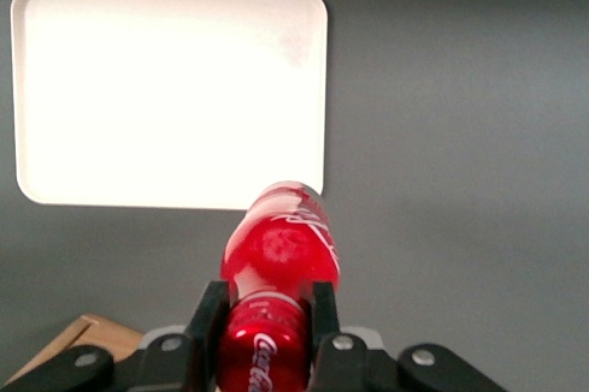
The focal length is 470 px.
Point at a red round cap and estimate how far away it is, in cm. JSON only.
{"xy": [264, 361], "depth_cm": 11.9}
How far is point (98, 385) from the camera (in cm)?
10.1
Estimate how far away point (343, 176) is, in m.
0.57
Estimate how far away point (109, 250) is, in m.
0.59
